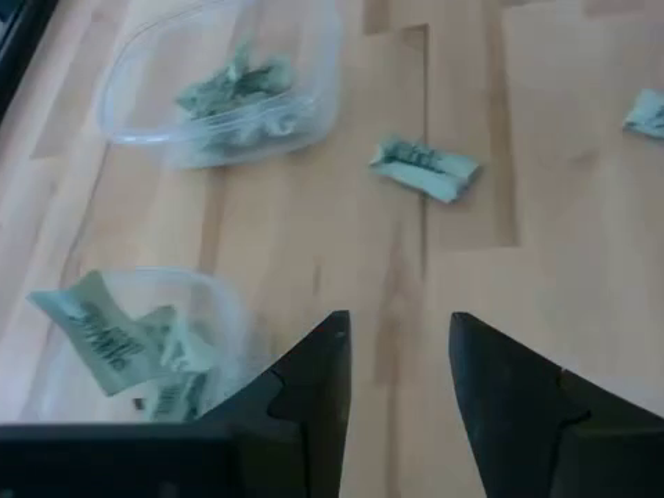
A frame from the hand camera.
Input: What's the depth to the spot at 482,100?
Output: 9.4 inches
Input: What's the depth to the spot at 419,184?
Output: 8.8 inches
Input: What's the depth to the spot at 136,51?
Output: 14.4 inches
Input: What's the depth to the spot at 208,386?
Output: 6.8 inches
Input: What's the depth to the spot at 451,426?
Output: 7.1 inches
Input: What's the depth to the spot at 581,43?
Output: 9.1 inches
